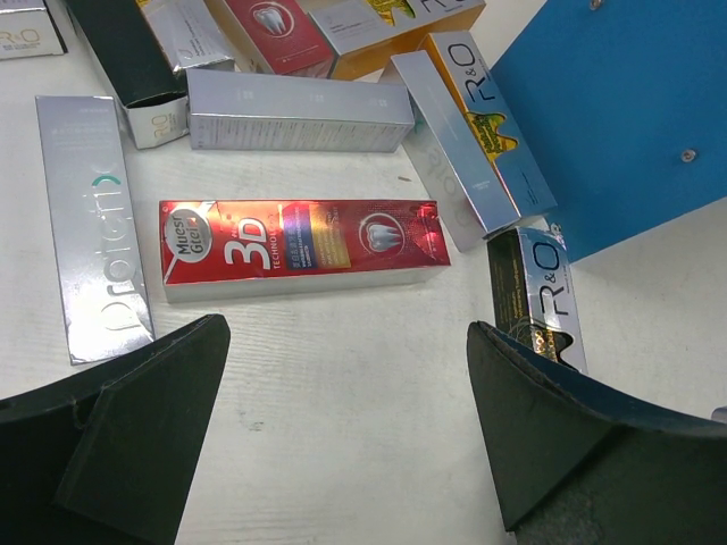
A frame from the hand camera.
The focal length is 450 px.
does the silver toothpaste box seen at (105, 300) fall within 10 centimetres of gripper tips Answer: No
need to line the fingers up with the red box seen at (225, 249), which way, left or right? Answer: Left
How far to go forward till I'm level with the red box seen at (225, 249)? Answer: About 10.6 centimetres
